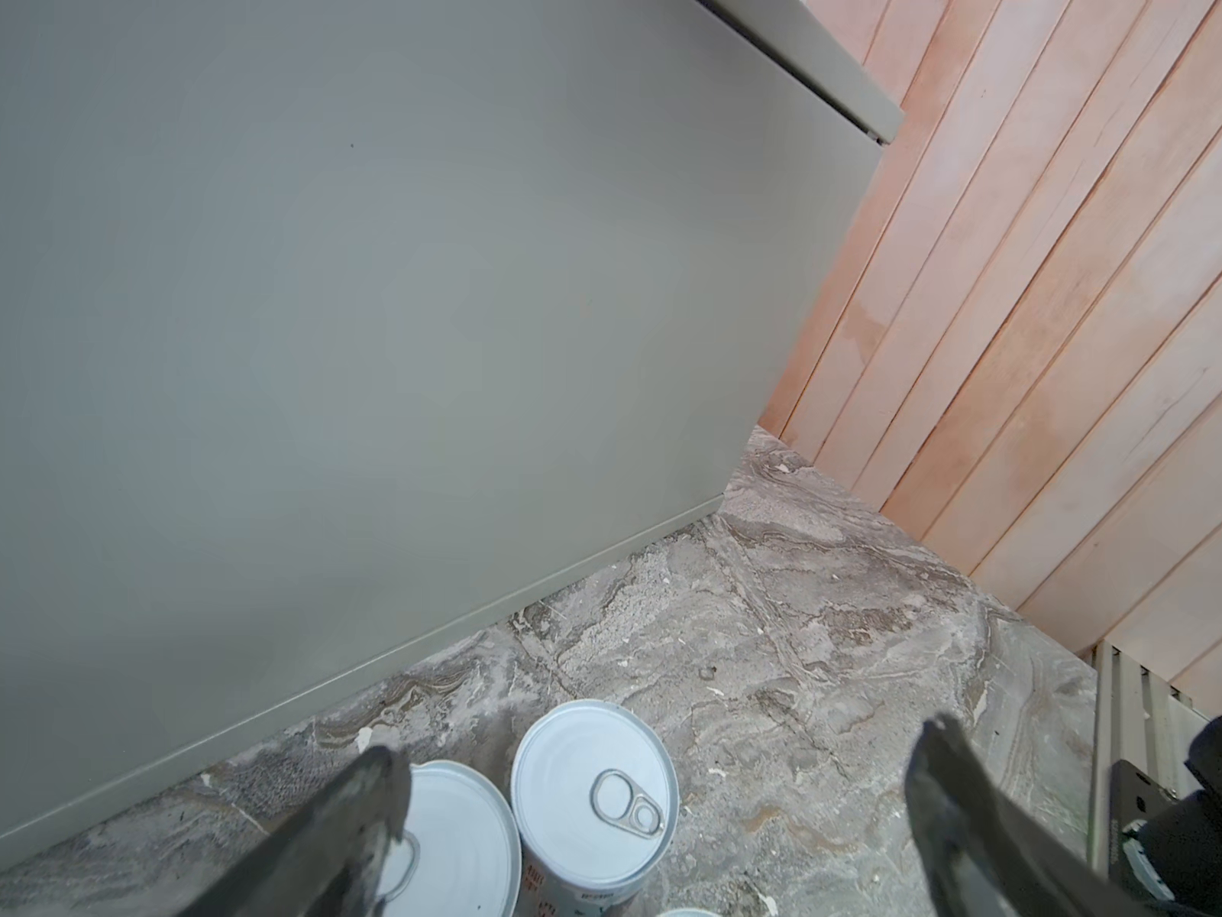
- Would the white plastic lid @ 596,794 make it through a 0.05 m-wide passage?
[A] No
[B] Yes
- [A] No
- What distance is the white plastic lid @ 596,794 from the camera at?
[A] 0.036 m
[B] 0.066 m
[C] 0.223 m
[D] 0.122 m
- [C] 0.223 m
